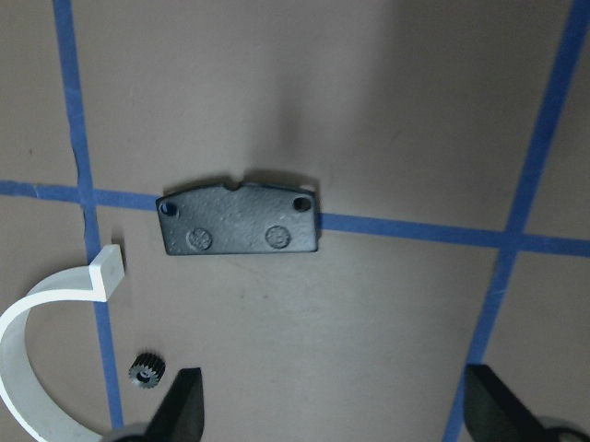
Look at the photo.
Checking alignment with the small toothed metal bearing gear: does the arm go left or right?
left

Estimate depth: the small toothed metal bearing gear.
11.2 inches

